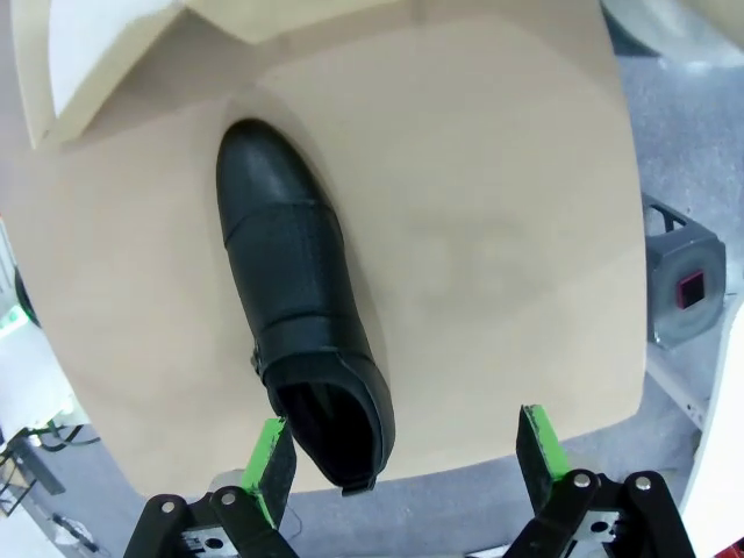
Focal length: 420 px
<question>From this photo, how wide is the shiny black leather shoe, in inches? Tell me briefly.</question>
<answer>2.8 in wide.</answer>
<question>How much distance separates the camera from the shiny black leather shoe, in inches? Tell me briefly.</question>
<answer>Estimated at 9.4 in.</answer>
